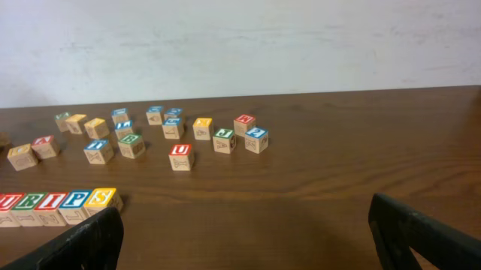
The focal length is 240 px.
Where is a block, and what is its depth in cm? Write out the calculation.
Pixel: (99, 151)
Opposite edges: (93, 140), (105, 164)
Size in pixels = sqrt((105 - 93)**2 + (164 - 140)**2) = 27 px
Physical size ~ 4.5 cm
Distance from the camera = focal length * physical size / size in pixels = 240 * 4.5 / 27 = 40.0 cm
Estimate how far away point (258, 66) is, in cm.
58.3
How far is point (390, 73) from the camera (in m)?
0.58
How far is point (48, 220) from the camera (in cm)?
30.1
